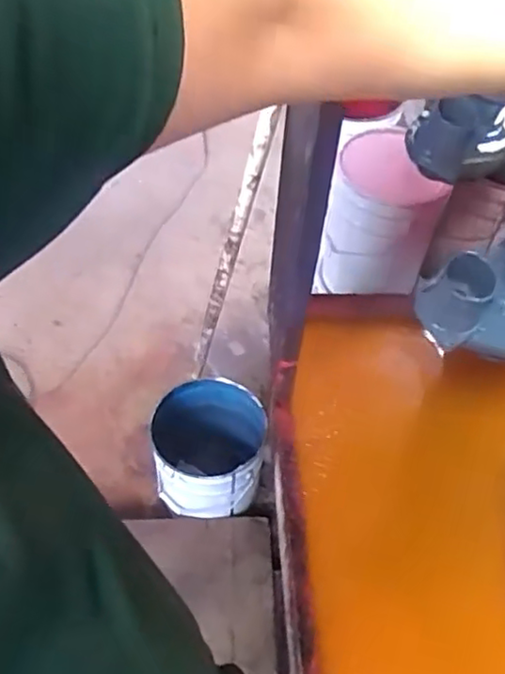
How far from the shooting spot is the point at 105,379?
2.078 metres

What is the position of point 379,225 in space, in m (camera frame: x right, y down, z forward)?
(0.311, -0.260, 1.602)

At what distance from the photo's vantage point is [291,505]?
1188 mm

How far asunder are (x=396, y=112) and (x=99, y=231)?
1.233 meters

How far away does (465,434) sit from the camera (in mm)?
1240

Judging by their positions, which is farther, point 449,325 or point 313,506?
point 313,506

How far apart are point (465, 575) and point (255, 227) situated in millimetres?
1632

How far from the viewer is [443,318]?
2.716ft

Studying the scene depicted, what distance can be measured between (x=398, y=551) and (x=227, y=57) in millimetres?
1084

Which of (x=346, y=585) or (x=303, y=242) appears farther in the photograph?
(x=346, y=585)

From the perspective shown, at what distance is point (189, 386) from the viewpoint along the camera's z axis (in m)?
1.637

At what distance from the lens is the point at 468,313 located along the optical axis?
0.816 m

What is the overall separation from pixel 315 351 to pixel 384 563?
506 mm

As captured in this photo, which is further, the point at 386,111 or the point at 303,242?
the point at 386,111

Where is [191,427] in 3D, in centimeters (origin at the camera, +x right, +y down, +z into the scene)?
(-15.5, 23.5, 159.4)

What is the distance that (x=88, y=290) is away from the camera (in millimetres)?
2309

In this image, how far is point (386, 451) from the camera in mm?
1284

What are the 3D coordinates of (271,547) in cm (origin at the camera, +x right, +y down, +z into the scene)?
(5.1, 56.7, 162.5)

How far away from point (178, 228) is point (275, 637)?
1573 millimetres

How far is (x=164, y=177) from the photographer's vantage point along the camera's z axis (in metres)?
2.609

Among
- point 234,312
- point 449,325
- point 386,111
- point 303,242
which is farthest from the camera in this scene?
point 234,312

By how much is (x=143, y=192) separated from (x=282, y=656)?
5.982 feet

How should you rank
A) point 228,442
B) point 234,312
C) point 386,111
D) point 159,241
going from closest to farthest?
point 228,442 < point 386,111 < point 234,312 < point 159,241
